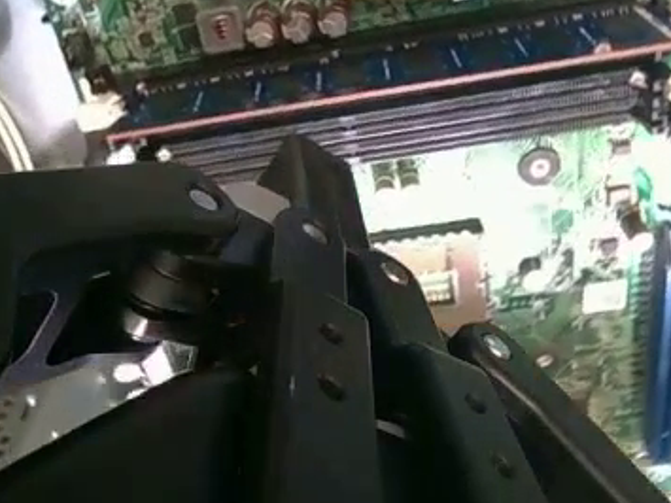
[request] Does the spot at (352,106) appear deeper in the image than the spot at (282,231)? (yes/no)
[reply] Yes
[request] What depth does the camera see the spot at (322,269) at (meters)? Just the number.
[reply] 0.110
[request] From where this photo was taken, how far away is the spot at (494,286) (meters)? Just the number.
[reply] 0.240
